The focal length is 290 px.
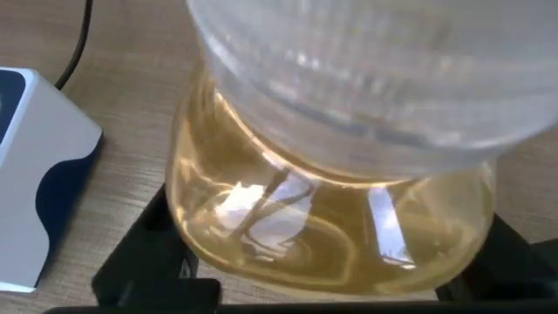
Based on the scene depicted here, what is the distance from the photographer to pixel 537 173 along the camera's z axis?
0.658 feet

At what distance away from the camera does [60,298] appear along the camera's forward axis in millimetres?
161

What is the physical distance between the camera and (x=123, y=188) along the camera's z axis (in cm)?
19.4

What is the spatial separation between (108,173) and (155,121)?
0.051 meters

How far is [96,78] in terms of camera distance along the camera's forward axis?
0.243 m

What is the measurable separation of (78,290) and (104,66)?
183 mm

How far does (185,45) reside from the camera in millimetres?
267

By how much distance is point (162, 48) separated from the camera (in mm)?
266

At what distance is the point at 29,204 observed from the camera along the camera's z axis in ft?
0.471

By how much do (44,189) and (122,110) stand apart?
0.303 feet

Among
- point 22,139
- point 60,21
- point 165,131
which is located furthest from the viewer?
point 60,21

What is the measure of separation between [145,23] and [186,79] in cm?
9.5

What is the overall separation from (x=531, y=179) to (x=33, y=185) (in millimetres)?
309

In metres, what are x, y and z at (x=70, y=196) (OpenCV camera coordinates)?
(-0.125, 0.025, 0.171)

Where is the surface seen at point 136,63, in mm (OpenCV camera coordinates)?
(-126, -82, 255)

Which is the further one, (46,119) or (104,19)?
(104,19)

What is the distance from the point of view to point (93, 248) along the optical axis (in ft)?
0.573

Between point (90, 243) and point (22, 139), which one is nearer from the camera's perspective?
point (22, 139)

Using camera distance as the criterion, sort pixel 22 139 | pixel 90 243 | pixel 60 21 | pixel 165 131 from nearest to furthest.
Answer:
pixel 22 139 < pixel 90 243 < pixel 165 131 < pixel 60 21

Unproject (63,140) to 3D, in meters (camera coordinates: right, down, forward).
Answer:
(-0.122, -0.008, 0.161)

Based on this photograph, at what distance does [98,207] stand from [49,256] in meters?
0.037

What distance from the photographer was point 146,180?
7.78 inches
